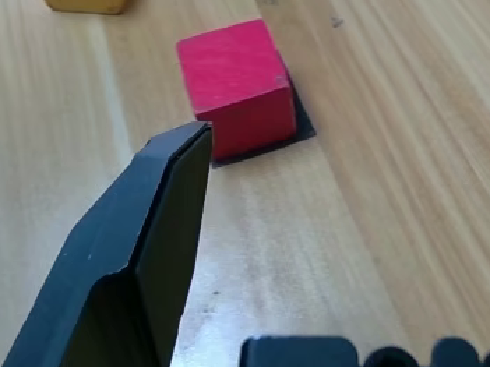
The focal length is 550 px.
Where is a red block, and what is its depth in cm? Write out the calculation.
Pixel: (235, 71)
Opposite edges: (219, 29), (258, 147)
Size in pixels = √((258 − 219)² + (147 − 29)²) = 124 px
Real size ≈ 5.4 cm
Depth = focal length × real size / size in pixels = 550 × 5.4 / 124 = 24.0 cm
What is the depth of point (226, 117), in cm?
22.4
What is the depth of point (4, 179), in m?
0.243
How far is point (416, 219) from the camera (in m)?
0.230
